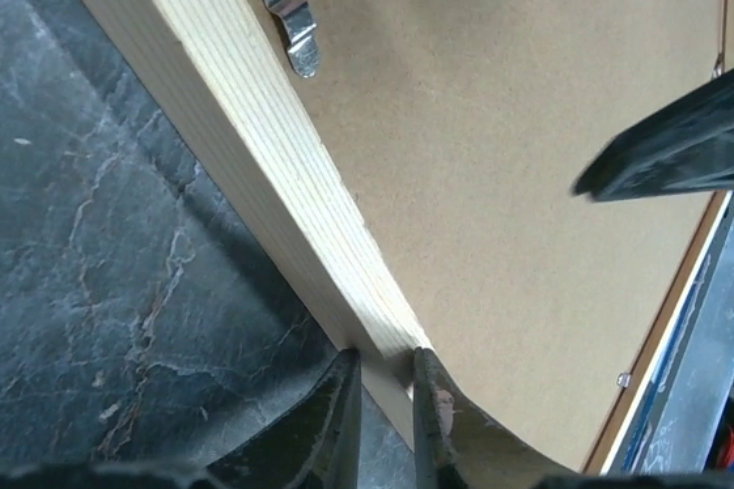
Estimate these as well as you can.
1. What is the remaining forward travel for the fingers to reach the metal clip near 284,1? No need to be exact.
~0.03 m
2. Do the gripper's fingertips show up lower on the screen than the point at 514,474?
no
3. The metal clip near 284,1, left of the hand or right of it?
left
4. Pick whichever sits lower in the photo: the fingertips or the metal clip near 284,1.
the fingertips
